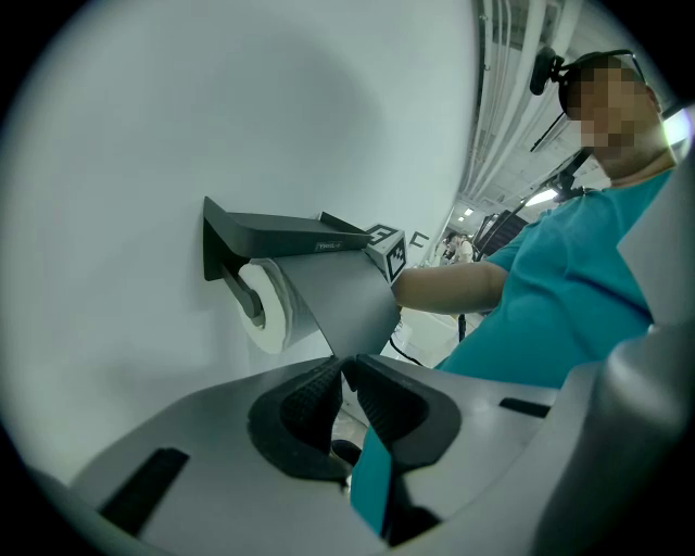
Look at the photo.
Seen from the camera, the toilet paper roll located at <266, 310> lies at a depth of 15cm.
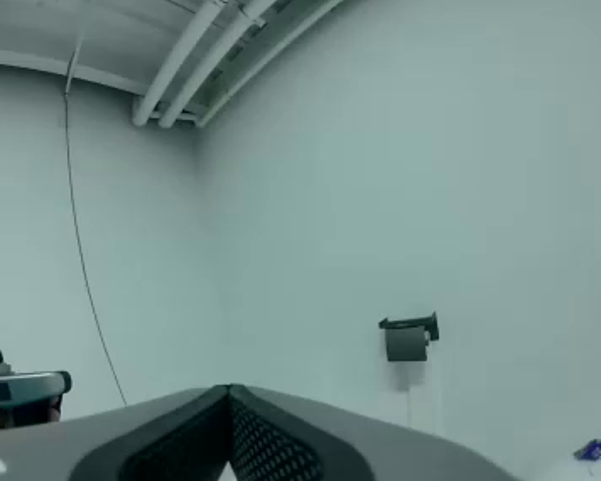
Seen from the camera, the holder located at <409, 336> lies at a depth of 80cm.
